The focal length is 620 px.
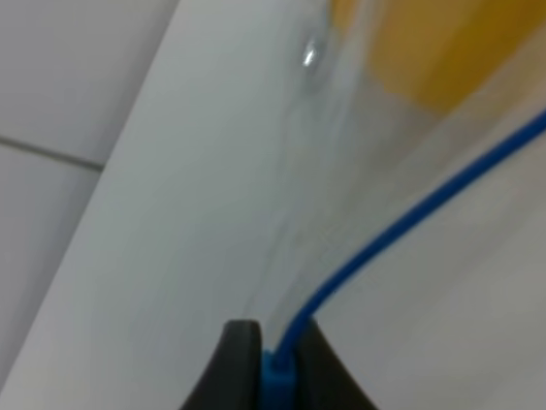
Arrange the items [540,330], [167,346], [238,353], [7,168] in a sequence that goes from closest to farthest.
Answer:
[238,353] → [540,330] → [167,346] → [7,168]

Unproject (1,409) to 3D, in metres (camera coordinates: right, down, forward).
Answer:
(-0.138, 0.104, 0.316)

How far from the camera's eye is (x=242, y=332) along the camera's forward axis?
0.381ft

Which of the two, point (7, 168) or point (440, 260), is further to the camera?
point (7, 168)

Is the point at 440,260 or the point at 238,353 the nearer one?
the point at 238,353

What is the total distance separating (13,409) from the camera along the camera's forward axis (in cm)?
30.5

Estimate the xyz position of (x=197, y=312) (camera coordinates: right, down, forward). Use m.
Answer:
(-0.025, 0.036, 0.210)

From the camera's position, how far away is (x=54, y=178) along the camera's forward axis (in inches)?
15.24

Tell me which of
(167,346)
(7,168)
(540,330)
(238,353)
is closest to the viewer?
(238,353)

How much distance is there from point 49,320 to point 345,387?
23.1 cm

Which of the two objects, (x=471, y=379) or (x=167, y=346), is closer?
(x=471, y=379)

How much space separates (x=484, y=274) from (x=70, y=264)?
0.205 m

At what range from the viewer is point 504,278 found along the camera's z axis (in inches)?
5.36

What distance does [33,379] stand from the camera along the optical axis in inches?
11.62

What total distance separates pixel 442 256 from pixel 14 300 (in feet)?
1.088

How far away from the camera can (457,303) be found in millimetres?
142

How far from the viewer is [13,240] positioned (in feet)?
1.273

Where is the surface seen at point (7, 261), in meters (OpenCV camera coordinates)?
(-0.166, 0.036, 0.391)

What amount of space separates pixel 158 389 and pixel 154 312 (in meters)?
0.028

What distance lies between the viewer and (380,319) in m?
0.155

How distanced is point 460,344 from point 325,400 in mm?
59

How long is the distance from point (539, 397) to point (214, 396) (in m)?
0.071

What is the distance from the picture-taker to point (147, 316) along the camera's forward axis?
0.229 meters
